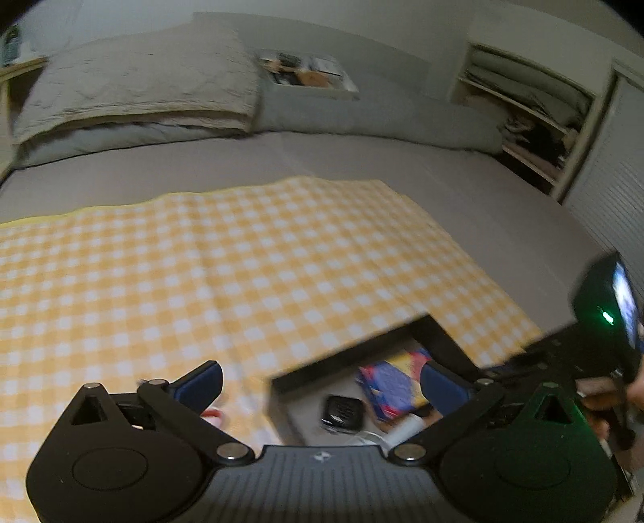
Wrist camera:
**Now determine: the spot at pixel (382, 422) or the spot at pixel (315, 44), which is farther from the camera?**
spot at pixel (315, 44)

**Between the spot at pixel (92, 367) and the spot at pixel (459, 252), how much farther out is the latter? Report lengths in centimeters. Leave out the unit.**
32

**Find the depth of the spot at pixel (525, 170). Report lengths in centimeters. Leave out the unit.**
117

